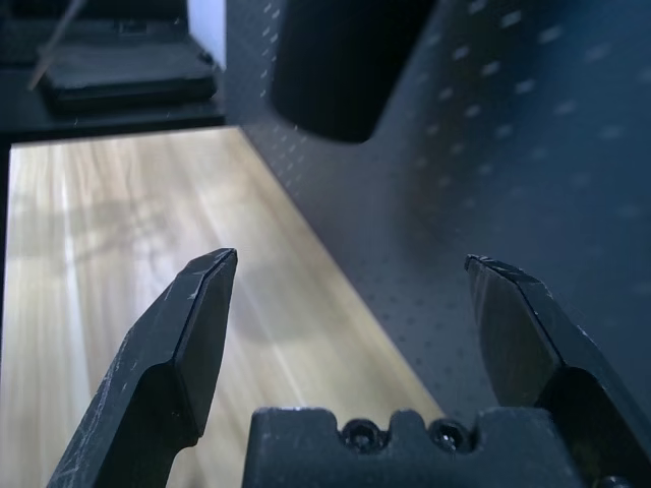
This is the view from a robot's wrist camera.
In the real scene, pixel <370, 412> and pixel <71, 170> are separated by 42.9 centimeters, point to point.
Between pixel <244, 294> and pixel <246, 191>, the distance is 16.4 centimeters.
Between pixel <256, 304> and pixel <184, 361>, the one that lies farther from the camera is pixel <256, 304>.
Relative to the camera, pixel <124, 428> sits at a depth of 6.9 centimeters.
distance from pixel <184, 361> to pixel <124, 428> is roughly 1.7 centimeters
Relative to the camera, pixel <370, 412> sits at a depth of 30.3 centimeters.
